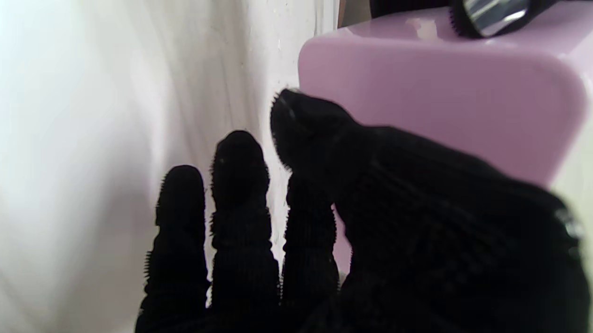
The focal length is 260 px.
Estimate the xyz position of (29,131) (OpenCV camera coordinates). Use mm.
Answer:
(-97, -13, 91)

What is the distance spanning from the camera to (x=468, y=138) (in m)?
0.091

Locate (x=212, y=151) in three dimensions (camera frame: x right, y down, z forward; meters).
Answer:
(-0.062, -0.011, 0.190)

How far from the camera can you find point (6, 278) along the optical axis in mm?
87

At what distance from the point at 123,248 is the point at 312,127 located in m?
0.122

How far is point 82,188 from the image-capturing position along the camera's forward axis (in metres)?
0.109

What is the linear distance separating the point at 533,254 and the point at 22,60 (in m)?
0.151

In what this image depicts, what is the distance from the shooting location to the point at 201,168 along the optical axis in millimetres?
179

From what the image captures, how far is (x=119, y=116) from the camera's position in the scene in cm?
12.2

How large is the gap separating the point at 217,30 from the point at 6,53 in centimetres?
12.6

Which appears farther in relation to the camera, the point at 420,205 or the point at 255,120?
the point at 255,120

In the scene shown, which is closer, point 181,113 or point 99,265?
point 99,265

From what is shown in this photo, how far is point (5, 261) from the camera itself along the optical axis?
87mm

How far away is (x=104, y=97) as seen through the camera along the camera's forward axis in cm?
11.5

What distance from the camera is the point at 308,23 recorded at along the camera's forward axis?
0.379 meters

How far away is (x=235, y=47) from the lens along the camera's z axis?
0.686ft

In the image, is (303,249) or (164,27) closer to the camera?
(303,249)

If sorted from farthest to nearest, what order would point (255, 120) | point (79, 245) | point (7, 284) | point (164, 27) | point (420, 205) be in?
point (255, 120)
point (164, 27)
point (79, 245)
point (7, 284)
point (420, 205)

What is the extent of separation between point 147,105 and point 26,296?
0.095 metres

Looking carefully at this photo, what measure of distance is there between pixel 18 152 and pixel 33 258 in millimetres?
40

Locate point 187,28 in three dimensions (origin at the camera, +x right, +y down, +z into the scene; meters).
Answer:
(-0.068, -0.086, 0.159)

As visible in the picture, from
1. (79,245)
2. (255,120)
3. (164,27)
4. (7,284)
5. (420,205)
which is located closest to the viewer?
(420,205)
